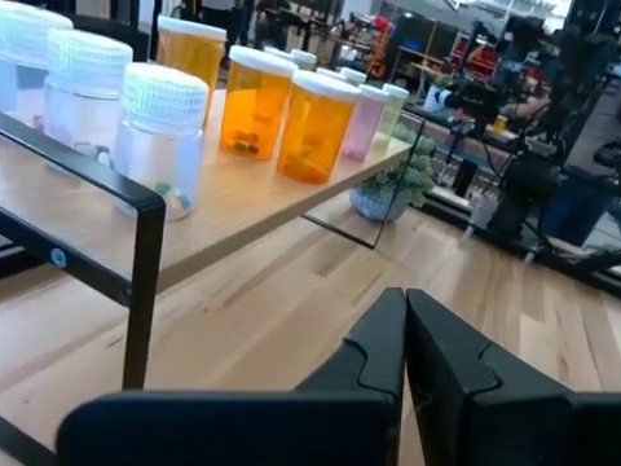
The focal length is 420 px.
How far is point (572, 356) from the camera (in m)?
0.49
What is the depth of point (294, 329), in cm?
38.1
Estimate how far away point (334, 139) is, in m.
0.28
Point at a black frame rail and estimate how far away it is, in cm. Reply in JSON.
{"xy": [132, 291], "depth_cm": 15.1}
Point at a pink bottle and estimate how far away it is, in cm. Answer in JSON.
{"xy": [371, 102], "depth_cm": 35.3}
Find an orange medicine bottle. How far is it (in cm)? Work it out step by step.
Position in the image: (322, 99)
Edge pixels: (294, 177), (328, 78)
Size in the image = √((328 − 294)² + (177 − 78)²) = 105 px
Physical size ≈ 6.8 cm
Distance = focal length × physical size / size in the image = 420 × 6.8 / 105 = 27.2 cm
